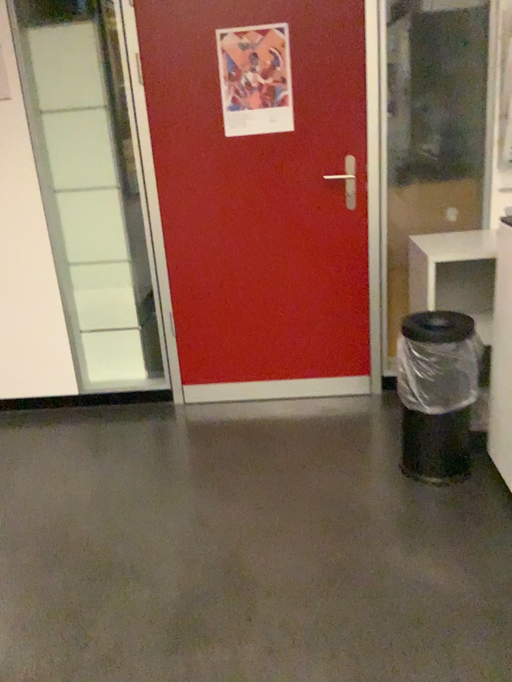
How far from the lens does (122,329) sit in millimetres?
3225

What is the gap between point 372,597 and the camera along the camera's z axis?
1.88 metres

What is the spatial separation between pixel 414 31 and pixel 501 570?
2126mm

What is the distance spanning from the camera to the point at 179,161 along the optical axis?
2.83 meters

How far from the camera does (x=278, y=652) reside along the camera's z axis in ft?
5.67

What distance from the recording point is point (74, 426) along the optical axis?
3.08 metres

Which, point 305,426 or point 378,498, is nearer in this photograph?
point 378,498

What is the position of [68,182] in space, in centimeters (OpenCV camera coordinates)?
(-88, -74, 299)

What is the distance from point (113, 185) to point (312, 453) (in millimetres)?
1527

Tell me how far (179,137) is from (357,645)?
6.86ft

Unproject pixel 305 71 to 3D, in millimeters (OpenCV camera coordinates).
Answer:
(209, -1128, 2669)

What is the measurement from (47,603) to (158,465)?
2.66 ft

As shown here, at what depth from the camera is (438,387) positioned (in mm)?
2279

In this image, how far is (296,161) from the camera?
110 inches

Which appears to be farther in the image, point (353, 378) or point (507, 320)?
point (353, 378)

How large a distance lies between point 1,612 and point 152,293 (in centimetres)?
160

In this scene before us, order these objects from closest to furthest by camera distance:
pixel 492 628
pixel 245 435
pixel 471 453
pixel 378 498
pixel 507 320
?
pixel 492 628 < pixel 507 320 < pixel 378 498 < pixel 471 453 < pixel 245 435

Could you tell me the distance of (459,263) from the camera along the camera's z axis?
2963mm

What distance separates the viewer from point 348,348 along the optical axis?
10.2 ft

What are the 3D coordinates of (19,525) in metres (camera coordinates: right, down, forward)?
(-0.86, 0.67, 2.35)

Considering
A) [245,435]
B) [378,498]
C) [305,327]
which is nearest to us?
[378,498]

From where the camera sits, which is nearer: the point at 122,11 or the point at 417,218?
the point at 122,11

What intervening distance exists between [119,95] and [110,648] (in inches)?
87.1
